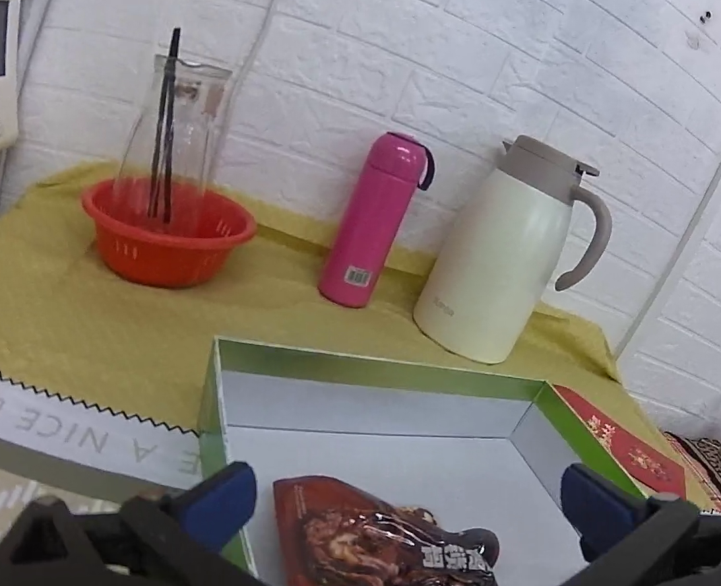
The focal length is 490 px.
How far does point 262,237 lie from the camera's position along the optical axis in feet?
1.955

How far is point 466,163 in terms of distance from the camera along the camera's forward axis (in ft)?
1.932

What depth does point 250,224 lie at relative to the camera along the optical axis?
49.8cm

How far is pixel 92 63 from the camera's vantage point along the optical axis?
487 millimetres

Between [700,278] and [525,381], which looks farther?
[700,278]

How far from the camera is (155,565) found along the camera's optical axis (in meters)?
0.070

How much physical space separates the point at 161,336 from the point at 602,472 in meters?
0.367

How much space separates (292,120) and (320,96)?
4.3cm

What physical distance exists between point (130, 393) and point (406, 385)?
7.79 inches

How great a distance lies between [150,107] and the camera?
1.307ft

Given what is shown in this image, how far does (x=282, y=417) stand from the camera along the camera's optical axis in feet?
1.074

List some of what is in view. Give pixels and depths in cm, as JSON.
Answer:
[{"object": "green box", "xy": [376, 369], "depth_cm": 33.2}]

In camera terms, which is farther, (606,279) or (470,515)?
(606,279)

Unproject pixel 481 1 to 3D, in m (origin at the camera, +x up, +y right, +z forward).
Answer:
(0.353, 0.131, 0.502)

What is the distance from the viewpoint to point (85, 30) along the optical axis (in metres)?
0.468

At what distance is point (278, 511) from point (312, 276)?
38.0cm

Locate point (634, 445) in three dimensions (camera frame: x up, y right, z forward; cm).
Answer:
(-17.8, 32.6, 50.1)

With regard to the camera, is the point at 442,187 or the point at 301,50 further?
the point at 442,187
